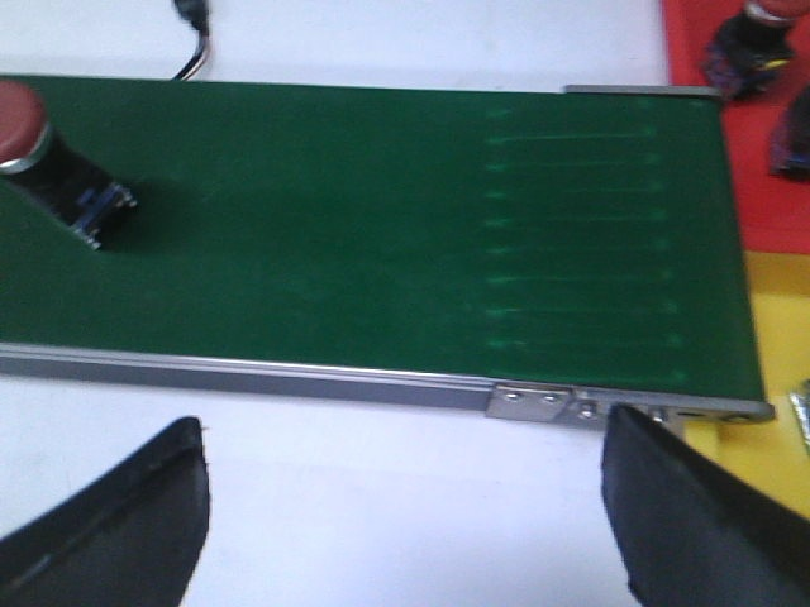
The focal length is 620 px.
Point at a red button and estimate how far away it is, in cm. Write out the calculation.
Pixel: (23, 119)
Edges: (23, 85), (23, 156)
Size in pixels = 156 - 85 = 71 px
Physical size ≈ 2.6 cm
Depth = focal length * physical size / size in pixels = 620 * 2.6 / 71 = 22.7 cm
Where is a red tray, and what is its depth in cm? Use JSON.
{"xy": [772, 202], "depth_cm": 36.1}
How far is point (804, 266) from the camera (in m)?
0.323
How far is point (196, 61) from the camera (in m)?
0.417
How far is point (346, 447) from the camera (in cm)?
32.5
